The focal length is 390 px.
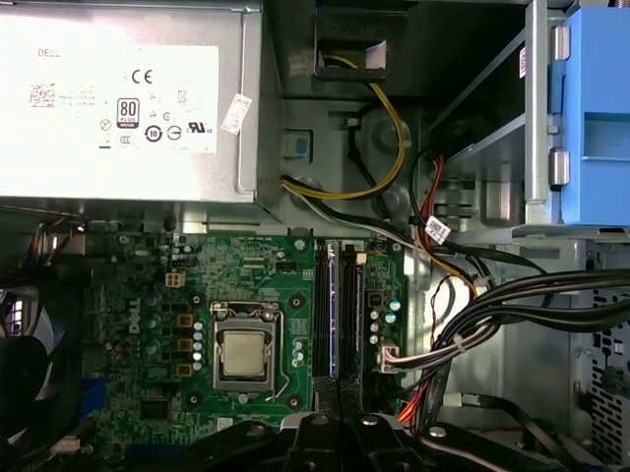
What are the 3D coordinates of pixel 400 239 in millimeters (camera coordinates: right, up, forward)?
(62, 0, 281)

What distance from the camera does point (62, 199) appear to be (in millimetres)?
155

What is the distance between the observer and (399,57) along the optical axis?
21.3cm

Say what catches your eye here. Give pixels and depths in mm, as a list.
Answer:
- thin dark blue ram (332, 315): 283 mm
- power supply (117, 98): 151 mm
- processor socket (241, 355): 283 mm

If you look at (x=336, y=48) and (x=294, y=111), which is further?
(x=294, y=111)

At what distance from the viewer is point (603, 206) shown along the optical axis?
0.139 meters

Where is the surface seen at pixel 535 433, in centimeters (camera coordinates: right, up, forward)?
(15.1, -13.1, 26.2)

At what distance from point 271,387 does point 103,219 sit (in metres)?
0.174

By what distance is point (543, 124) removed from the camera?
145mm

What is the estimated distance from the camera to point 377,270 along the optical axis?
0.953 feet

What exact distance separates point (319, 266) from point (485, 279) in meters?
0.112

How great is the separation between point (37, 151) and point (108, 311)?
0.554 ft

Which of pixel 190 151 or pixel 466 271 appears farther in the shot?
pixel 466 271

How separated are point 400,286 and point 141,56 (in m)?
0.219

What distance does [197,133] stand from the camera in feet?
0.497

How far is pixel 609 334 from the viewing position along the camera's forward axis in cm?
28.1

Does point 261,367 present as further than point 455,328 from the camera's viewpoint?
Yes

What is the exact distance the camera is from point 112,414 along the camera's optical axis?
287mm
